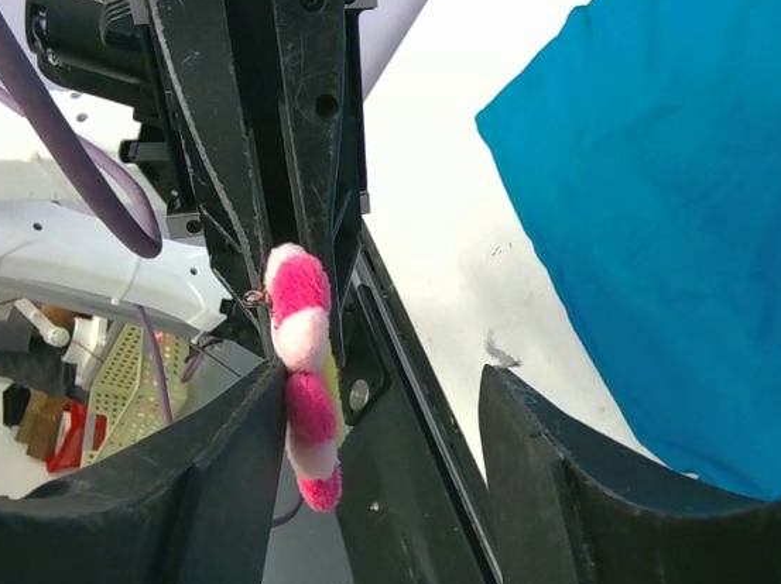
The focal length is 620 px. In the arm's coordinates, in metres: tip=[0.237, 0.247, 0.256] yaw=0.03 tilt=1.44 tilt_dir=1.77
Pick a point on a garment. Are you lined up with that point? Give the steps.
Garment: pixel (742, 130)
Where the gripper would land if lowered straight down: (383, 372)
Offset right in the picture ≈ 0.029 m
Offset up in the picture ≈ 0.201 m
Picture right, in the arm's axes = (cos(yaw), sin(yaw)) = (cos(0.03), sin(0.03)) = (1.000, 0.030)
Picture up, in the arm's axes = (-sin(yaw), cos(yaw)) = (-0.030, 1.000)
Move = offset right × picture right + offset up × picture up = 0.029 × (1.000, 0.030) + 0.201 × (-0.030, 1.000) = (0.023, 0.202) m
New position = tip + move = (0.237, 0.247) + (0.023, 0.202) = (0.260, 0.449) m
Length of the move = √(0.023² + 0.202²) = 0.203 m
Lined up (within 0.02 m)? 0.203 ≥ 0.02, so no
